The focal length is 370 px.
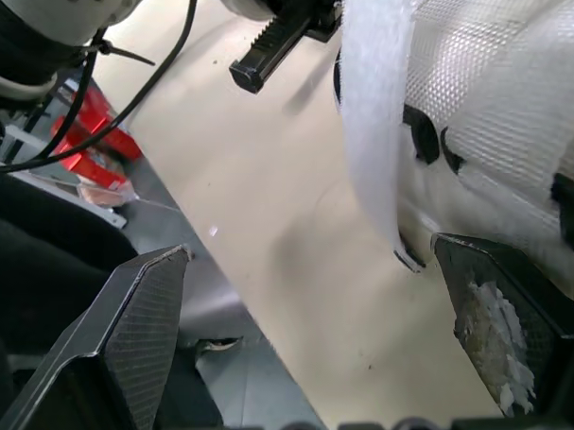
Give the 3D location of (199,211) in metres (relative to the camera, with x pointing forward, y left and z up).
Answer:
(0.202, 0.048, 0.002)

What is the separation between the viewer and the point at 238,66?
0.14 metres

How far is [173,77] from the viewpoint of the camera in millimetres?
268

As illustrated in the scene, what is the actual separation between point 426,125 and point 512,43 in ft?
0.07

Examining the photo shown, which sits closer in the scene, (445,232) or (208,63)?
(445,232)

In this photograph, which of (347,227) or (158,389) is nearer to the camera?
(158,389)

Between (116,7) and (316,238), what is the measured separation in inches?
5.65

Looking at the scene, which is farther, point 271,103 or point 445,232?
point 271,103

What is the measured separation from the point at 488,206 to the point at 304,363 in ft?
0.29

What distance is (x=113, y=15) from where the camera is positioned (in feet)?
0.58

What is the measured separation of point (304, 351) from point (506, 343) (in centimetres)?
8.3

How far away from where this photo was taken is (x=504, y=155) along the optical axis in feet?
0.22

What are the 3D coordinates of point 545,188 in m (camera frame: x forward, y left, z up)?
(0.065, -0.046, 0.005)

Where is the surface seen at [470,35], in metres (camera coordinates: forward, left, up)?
(0.074, -0.037, 0.037)

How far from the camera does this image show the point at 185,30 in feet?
0.88

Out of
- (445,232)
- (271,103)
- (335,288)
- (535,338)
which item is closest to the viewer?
(535,338)

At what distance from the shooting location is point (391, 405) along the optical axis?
0.11 meters

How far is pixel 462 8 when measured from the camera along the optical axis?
0.08 m

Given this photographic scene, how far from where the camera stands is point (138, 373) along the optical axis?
6.7 centimetres

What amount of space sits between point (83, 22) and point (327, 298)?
6.68 inches

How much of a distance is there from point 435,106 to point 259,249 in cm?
10.9

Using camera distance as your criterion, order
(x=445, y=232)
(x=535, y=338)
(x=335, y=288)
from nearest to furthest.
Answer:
(x=535, y=338) → (x=445, y=232) → (x=335, y=288)

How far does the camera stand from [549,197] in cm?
6.5
